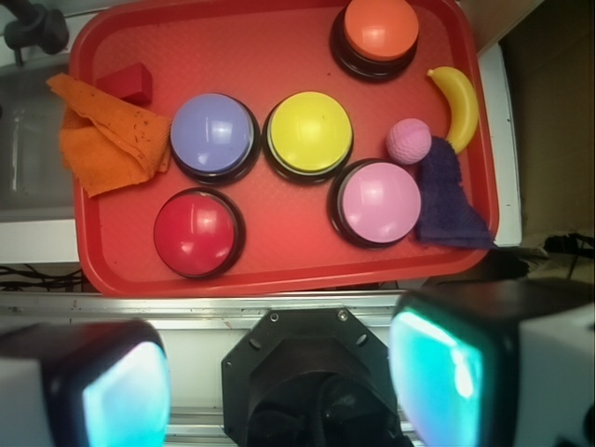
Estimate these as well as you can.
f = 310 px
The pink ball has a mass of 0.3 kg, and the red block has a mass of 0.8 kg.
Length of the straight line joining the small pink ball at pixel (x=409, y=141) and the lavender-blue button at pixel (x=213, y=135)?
~17.4 centimetres
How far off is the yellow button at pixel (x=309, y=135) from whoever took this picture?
~26.5 centimetres
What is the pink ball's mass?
The pink ball's mass is 0.3 kg.
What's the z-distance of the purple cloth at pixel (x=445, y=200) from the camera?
~28.9 centimetres
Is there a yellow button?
Yes, there is a yellow button.
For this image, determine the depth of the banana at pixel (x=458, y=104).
~29.3 centimetres
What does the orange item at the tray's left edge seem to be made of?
Fabric
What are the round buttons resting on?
A red tray
